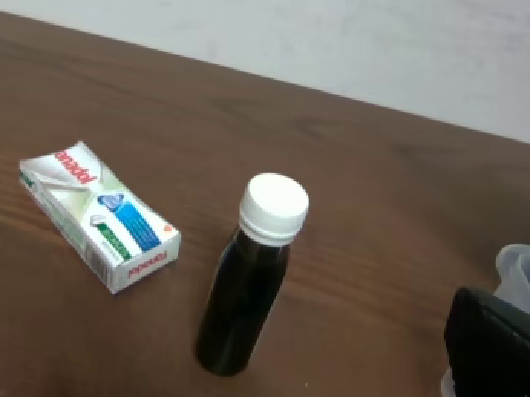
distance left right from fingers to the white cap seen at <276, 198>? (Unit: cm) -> I'd say 3.5cm right.
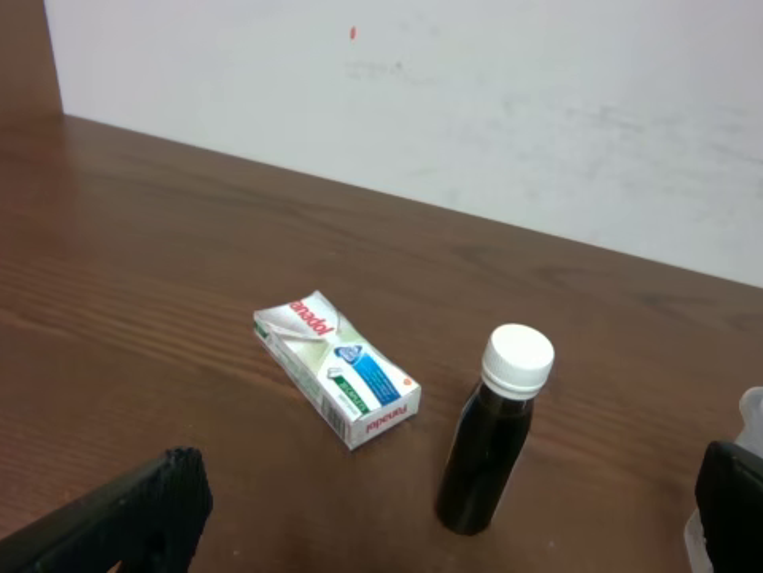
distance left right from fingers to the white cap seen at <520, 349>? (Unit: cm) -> I'd say 3.5cm right.
